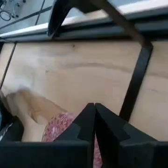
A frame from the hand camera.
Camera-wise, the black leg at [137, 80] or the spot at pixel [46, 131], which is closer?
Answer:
the black leg at [137, 80]
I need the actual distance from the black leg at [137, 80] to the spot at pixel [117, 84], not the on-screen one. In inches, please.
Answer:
0.8 inches
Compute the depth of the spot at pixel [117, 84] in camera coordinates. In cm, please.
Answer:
14.9 centimeters
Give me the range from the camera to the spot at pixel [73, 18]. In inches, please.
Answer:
9.7 inches
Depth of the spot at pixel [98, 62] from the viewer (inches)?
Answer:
7.0 inches
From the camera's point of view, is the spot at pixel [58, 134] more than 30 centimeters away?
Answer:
no
